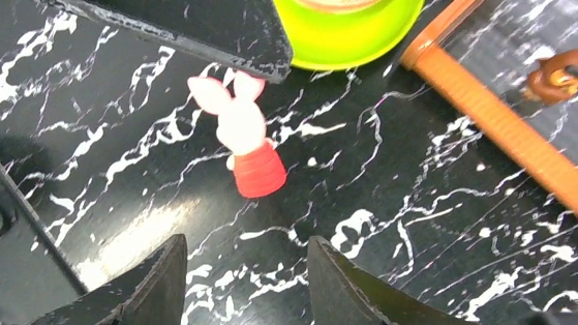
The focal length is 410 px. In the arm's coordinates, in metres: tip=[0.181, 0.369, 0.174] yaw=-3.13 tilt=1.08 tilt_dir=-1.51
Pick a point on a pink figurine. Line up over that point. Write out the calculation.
Pink figurine: at (257, 167)
Where the gripper would land: (269, 261)
Gap right in the image ≈ 0.004 m
Gap up in the image ≈ 0.031 m
Image right, in the arm's axes = (cos(yaw), sin(yaw)) = (cos(-3.13), sin(-3.13)) = (-1.000, -0.012)
Image up, in the arm's axes = (-sin(yaw), cos(yaw)) = (0.012, -1.000)
Move = gap right × image right + gap up × image up = 0.004 × (-1.000, -0.012) + 0.031 × (0.012, -1.000) = (-0.004, -0.031) m
Target = tip + move = (0.181, 0.369) + (-0.004, -0.031) = (0.177, 0.338) m
Length of the move = √((-0.004)² + (-0.031)²) = 0.031 m
Lined up before moving (within 0.02 m)? 0.031 ≥ 0.02, so no
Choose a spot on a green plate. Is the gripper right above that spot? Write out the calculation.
Green plate: at (328, 42)
Where the gripper would land: (269, 261)
Gap right in the image ≈ 0.050 m
Gap up in the image ≈ 0.169 m
Image right, in the arm's axes = (cos(yaw), sin(yaw)) = (cos(-3.13), sin(-3.13)) = (-1.000, -0.012)
Image up, in the arm's axes = (-sin(yaw), cos(yaw)) = (0.012, -1.000)
Move = gap right × image right + gap up × image up = 0.050 × (-1.000, -0.012) + 0.169 × (0.012, -1.000) = (-0.048, -0.170) m
Target = tip + move = (0.181, 0.369) + (-0.048, -0.170) = (0.133, 0.199) m
Length of the move = √((-0.048)² + (-0.170)²) = 0.177 m
Lined up (within 0.02 m)? 0.177 ≥ 0.02, so no
